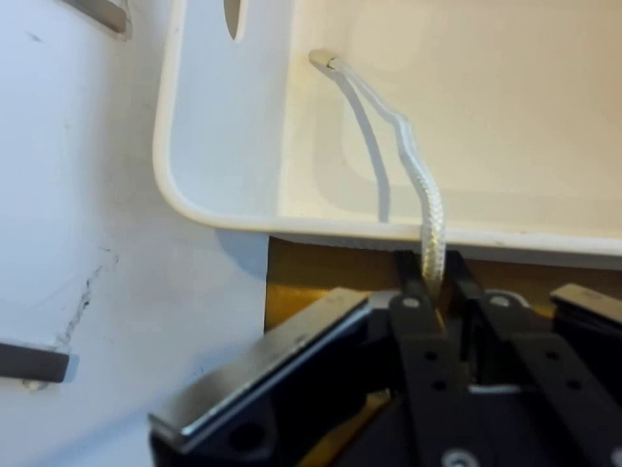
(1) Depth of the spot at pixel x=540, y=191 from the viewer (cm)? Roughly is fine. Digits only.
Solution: 31
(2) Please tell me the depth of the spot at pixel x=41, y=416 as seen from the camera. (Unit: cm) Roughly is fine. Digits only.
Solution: 17
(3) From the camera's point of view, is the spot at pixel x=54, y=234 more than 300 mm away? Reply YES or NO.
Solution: NO
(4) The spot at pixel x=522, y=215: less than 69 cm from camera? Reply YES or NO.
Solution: YES
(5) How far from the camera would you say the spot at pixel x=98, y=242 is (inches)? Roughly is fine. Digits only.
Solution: 8
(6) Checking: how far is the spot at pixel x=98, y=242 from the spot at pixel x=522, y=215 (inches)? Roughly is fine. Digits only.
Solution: 10
